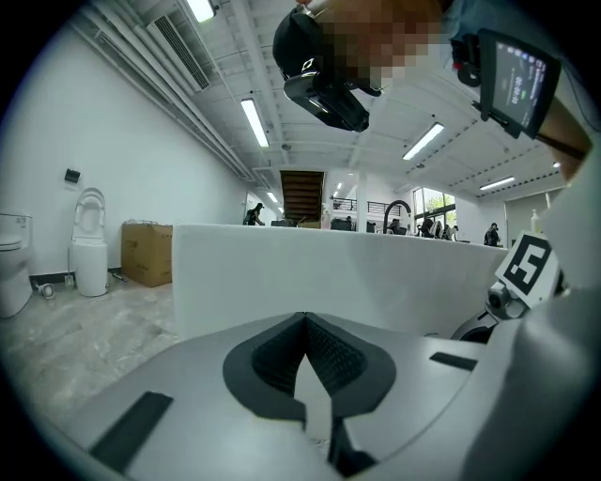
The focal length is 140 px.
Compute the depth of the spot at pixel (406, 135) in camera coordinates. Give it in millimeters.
2128

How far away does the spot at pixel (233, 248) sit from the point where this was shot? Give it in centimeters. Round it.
22

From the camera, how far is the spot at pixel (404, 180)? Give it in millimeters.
3554

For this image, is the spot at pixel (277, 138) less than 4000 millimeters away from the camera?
Yes.

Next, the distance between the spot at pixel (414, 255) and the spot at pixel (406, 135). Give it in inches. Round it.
140

